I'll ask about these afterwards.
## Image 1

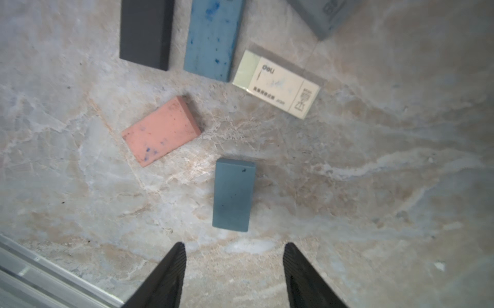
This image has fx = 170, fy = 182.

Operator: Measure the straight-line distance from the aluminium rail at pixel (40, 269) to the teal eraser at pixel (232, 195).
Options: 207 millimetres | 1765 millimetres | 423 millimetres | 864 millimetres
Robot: 207 millimetres
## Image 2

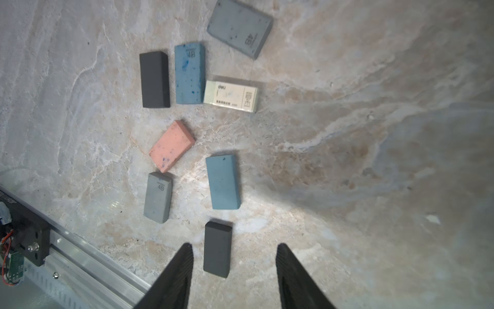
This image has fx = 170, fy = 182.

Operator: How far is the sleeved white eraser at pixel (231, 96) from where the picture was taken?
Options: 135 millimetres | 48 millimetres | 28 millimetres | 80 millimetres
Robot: 135 millimetres
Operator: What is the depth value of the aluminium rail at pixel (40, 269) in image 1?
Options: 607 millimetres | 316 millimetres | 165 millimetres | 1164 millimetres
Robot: 165 millimetres
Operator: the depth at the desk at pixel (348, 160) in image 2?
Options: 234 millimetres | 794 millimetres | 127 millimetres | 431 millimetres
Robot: 127 millimetres
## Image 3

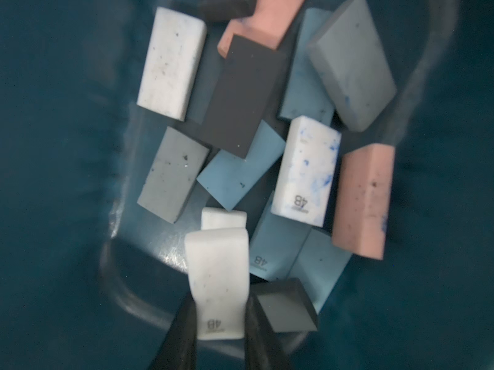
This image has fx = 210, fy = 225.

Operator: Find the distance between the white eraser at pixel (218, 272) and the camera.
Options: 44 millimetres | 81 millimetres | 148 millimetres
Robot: 81 millimetres
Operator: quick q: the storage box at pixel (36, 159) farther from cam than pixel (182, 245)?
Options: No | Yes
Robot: No
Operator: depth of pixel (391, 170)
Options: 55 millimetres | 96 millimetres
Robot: 96 millimetres
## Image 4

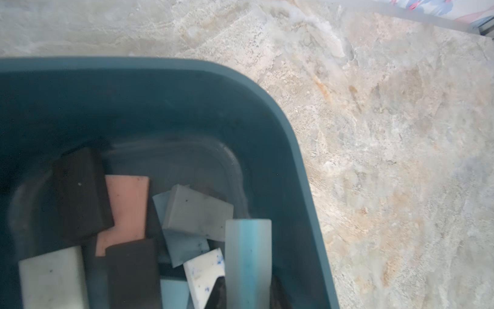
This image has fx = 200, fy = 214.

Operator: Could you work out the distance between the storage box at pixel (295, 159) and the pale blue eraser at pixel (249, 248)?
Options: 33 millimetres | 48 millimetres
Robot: 48 millimetres
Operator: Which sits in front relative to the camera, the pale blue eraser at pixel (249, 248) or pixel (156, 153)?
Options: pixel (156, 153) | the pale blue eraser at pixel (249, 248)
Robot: the pale blue eraser at pixel (249, 248)
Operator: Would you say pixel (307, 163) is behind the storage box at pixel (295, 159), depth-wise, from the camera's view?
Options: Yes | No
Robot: Yes
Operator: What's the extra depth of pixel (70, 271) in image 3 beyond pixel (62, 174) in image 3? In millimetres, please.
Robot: 20 millimetres.
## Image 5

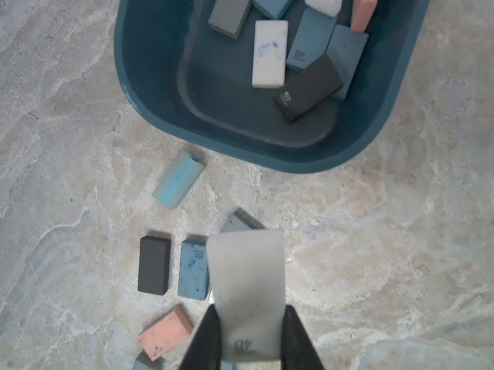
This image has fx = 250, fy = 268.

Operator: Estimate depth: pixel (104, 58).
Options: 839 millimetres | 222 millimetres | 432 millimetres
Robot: 222 millimetres
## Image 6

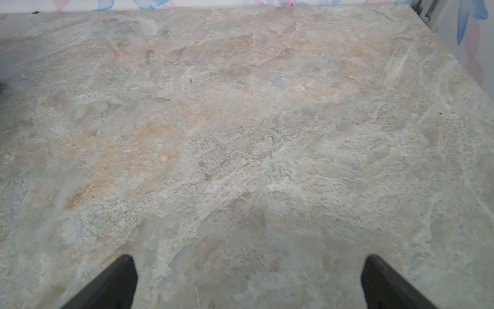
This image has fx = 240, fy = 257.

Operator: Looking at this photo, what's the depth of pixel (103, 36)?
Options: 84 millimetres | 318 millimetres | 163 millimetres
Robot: 318 millimetres
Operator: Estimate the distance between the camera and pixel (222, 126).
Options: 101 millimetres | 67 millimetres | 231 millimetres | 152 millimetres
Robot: 231 millimetres
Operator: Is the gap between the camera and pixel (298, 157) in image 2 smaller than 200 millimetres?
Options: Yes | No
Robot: Yes
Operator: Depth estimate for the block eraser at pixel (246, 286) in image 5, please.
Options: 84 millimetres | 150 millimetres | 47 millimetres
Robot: 84 millimetres
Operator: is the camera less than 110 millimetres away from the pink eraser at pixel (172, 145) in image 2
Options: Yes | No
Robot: No
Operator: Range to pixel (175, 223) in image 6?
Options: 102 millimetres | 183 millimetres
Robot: 183 millimetres
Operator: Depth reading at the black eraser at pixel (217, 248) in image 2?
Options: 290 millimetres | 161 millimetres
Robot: 161 millimetres
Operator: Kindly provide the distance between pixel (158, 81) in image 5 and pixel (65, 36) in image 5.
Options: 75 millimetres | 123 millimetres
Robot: 123 millimetres
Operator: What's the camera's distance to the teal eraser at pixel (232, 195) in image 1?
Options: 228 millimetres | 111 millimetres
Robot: 111 millimetres
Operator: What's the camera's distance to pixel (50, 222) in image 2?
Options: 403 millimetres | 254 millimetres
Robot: 254 millimetres
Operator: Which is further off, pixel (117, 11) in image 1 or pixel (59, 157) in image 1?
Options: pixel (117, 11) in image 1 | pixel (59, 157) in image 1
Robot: pixel (59, 157) in image 1
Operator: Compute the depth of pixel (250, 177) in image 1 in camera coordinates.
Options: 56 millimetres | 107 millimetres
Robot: 107 millimetres
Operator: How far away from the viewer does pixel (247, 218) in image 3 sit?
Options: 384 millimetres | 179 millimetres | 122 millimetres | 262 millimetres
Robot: 122 millimetres
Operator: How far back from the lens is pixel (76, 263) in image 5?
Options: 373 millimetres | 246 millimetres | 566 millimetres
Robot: 246 millimetres
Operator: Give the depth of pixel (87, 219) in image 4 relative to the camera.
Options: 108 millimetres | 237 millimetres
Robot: 108 millimetres
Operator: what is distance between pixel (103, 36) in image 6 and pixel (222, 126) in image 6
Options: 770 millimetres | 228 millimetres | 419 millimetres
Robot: 228 millimetres
